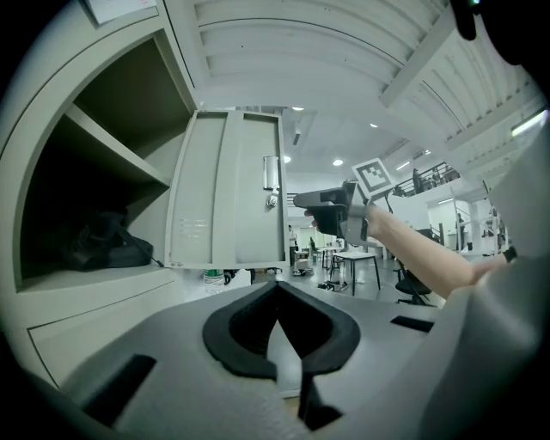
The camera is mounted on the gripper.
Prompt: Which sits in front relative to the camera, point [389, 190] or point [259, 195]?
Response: Point [389, 190]

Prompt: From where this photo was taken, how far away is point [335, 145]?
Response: 455.3 cm

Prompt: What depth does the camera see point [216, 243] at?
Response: 24.2 cm

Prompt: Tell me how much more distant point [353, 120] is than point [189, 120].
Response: 311.0 cm

